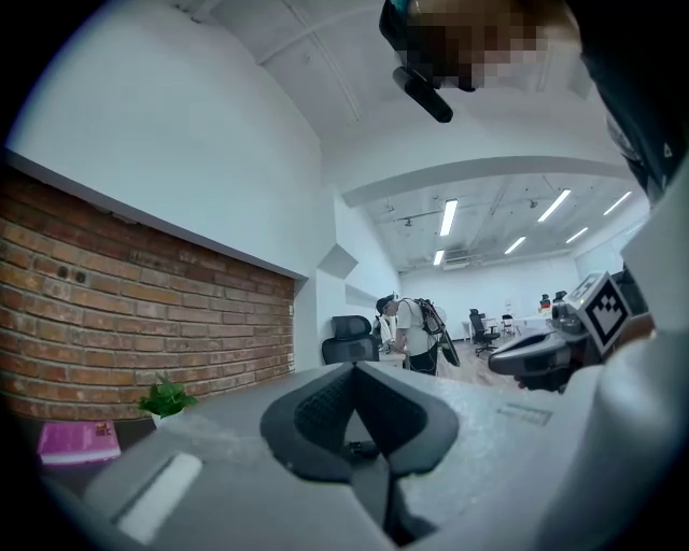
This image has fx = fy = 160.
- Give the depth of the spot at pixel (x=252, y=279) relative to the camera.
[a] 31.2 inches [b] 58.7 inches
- a
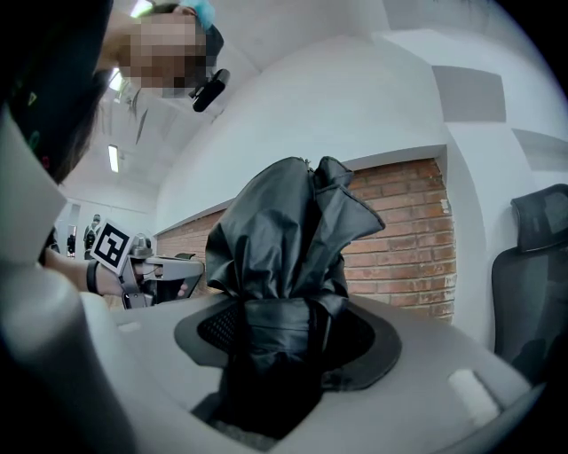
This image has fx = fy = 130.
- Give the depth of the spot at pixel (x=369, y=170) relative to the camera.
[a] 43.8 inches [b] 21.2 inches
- b
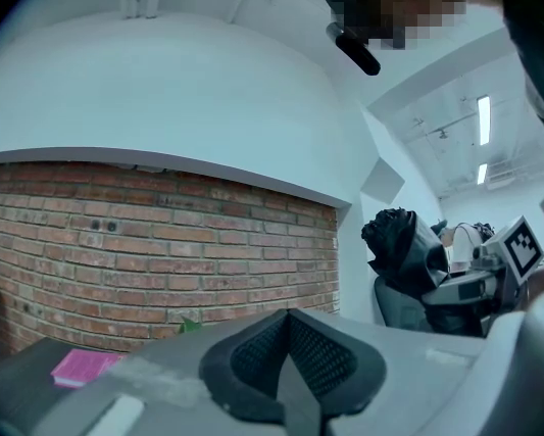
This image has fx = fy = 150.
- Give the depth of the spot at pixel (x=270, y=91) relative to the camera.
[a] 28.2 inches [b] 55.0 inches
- a
